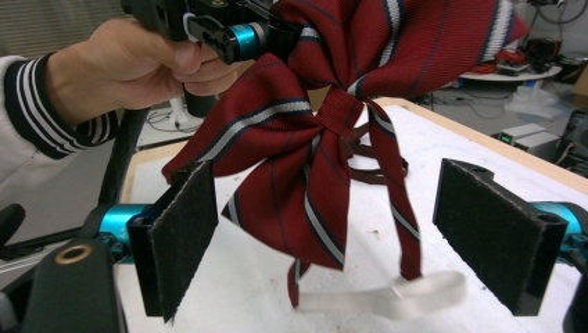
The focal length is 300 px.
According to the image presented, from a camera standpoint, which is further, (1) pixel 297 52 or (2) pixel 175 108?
(2) pixel 175 108

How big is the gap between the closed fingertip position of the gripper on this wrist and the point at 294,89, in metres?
0.039

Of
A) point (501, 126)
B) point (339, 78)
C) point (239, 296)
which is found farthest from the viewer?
point (501, 126)

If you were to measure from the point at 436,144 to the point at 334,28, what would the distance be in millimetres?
410

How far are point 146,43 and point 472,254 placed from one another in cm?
18.8

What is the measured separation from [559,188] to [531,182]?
27mm

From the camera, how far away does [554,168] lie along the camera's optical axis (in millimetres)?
418

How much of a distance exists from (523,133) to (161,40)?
5.911ft

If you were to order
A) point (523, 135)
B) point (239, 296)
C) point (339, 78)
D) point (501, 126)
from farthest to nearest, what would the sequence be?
1. point (501, 126)
2. point (523, 135)
3. point (239, 296)
4. point (339, 78)

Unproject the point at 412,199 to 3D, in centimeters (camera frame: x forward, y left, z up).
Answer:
(36.2, -14.2, -4.0)

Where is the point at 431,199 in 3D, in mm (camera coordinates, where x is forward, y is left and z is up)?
(359, -164, -40)

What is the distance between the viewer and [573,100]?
6.882ft

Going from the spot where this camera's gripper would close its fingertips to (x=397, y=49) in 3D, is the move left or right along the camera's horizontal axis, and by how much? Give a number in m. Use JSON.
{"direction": "right", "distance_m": 0.029}

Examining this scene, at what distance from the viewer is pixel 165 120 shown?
7.292 ft

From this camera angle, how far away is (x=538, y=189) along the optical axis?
35.7cm

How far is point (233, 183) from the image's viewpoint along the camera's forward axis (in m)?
0.418

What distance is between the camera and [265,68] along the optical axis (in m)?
0.120

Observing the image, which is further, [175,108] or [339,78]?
[175,108]

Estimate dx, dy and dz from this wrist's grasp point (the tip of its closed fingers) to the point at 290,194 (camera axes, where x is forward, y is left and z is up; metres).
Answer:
(0.018, 0.010, -0.006)

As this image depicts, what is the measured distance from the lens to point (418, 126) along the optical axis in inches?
20.82

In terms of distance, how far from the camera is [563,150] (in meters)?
1.280

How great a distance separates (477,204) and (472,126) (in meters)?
2.160

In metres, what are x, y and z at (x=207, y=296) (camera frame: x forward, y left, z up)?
(0.268, 0.078, -0.117)

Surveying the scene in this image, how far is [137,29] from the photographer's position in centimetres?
17.3

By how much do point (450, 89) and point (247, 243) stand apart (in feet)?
8.918

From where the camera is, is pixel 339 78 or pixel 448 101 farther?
pixel 448 101

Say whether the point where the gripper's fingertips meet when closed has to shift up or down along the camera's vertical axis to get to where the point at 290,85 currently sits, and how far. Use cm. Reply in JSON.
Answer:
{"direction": "up", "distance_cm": 3.9}
